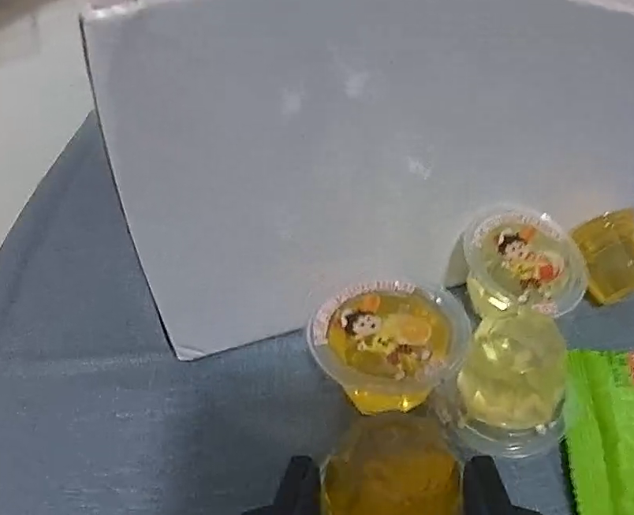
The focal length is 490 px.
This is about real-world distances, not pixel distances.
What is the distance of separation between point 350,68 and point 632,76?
0.359 ft

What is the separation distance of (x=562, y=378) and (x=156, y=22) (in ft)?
0.495

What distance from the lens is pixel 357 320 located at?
0.457 ft

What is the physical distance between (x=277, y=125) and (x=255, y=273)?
4.9 cm

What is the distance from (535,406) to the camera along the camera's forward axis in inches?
5.16

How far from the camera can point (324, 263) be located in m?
0.159

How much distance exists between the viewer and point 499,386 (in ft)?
0.425

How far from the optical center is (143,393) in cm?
15.6

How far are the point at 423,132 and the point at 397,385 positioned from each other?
0.073 m

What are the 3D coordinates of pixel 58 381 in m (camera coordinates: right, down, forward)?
(-0.099, 0.042, 0.161)

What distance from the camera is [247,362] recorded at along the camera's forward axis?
0.541ft

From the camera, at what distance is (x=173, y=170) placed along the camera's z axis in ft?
0.401

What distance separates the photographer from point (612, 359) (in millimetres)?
141

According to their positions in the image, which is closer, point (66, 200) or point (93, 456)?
point (93, 456)

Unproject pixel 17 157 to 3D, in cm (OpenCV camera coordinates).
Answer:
(-34.7, -12.9, 47.7)

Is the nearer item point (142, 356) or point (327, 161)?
point (327, 161)

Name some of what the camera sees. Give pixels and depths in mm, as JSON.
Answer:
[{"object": "blue-grey cloth-covered table", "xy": [87, 469], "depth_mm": 134}, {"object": "cartoon lid", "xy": [386, 351], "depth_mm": 130}, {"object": "pale yellow upturned jelly cup", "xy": [512, 386], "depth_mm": 130}, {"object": "upturned amber jelly cup", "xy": [390, 509], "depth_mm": 101}]

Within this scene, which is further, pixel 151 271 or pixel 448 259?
pixel 448 259
